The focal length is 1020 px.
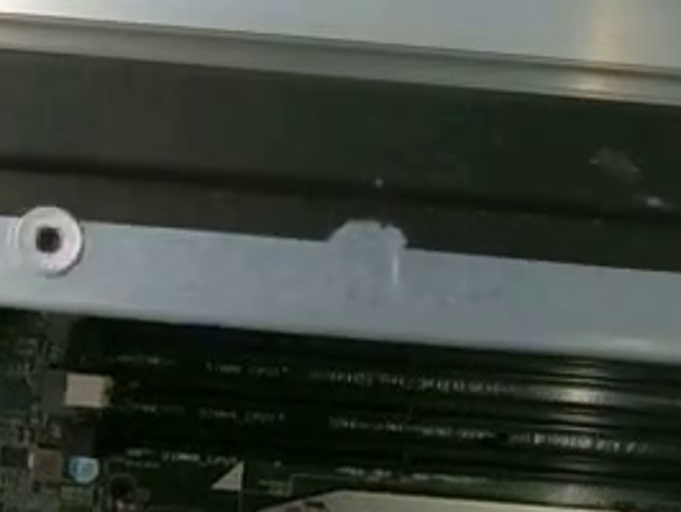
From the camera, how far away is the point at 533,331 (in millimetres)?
77

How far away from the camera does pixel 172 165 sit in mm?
72

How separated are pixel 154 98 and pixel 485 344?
3.0cm

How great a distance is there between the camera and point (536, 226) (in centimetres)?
7.7

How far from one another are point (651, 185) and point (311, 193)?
24 mm

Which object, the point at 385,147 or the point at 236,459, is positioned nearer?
the point at 385,147

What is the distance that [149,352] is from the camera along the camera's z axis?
0.708ft

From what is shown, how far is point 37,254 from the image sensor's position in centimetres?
7.1

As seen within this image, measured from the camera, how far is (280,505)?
0.223 metres

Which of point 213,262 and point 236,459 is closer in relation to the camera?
point 213,262

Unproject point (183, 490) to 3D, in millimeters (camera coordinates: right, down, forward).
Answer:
(-34, 51, 220)

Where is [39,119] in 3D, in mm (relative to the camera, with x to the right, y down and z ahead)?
(-21, -10, 70)

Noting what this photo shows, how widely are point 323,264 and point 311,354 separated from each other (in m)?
0.150

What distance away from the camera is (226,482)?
222 mm

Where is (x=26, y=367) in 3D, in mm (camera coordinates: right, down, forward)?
(-68, 24, 215)

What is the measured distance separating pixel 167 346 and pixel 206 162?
0.492 feet

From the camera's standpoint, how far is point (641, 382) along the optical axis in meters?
0.234

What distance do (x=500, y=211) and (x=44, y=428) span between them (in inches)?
6.42

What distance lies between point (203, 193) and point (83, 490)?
0.161 metres

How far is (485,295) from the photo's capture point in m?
0.076
